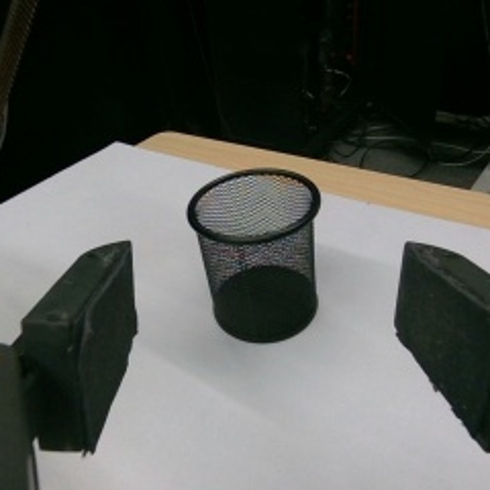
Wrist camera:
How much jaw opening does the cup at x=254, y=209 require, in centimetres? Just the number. 7.6
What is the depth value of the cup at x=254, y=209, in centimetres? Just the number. 33.9
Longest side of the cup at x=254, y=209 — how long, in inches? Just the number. 5.0
